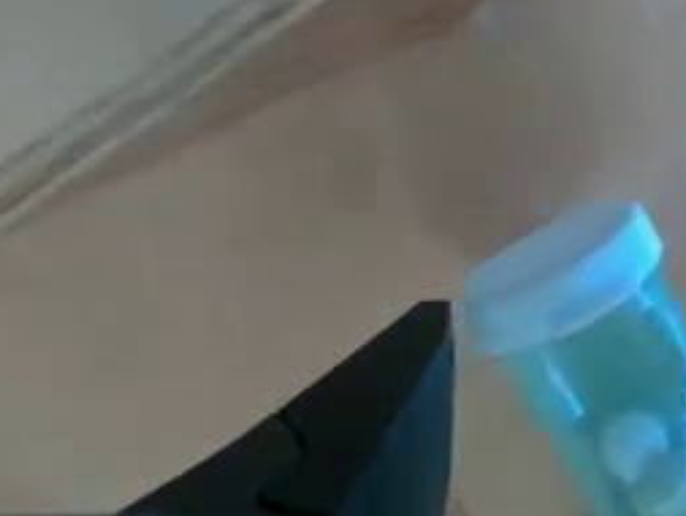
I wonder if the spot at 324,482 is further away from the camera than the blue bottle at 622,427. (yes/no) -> no
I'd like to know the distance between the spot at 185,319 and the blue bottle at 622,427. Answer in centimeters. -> 6 cm
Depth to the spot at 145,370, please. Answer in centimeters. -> 13 cm
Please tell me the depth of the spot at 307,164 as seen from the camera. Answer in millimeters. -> 123 mm
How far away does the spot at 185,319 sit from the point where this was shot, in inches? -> 5 in
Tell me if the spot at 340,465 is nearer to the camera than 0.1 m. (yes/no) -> yes
